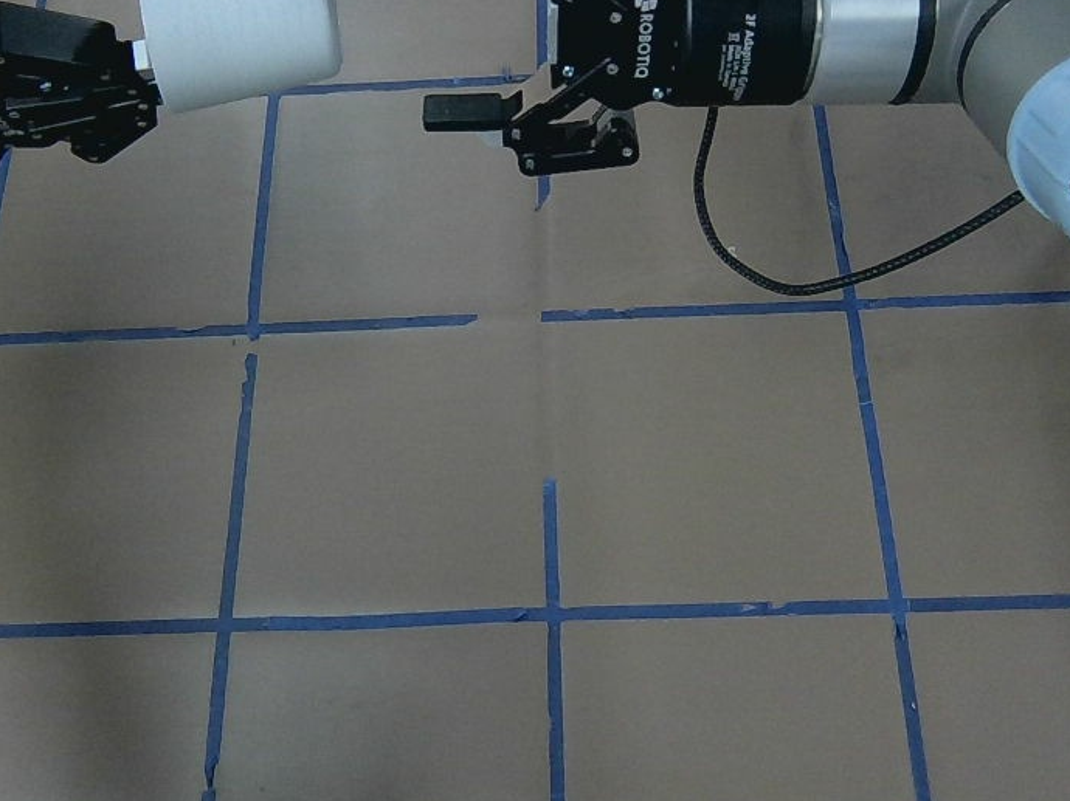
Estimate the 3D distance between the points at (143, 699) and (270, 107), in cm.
51.5
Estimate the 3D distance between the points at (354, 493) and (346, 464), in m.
0.025
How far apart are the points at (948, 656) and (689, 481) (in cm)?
21.6
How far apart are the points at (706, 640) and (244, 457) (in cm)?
37.7
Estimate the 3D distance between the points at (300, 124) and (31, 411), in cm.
33.4
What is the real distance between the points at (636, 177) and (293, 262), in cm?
30.2
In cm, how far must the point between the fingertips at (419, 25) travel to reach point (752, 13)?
14.8
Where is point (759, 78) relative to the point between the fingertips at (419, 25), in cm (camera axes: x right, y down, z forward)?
15.0, 2.9, -2.0
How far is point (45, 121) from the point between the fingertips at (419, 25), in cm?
21.1
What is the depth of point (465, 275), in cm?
90.7
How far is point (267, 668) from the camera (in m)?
0.778
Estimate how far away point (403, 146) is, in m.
0.955
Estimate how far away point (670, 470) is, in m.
0.827
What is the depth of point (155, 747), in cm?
76.3
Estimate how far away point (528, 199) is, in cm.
93.4
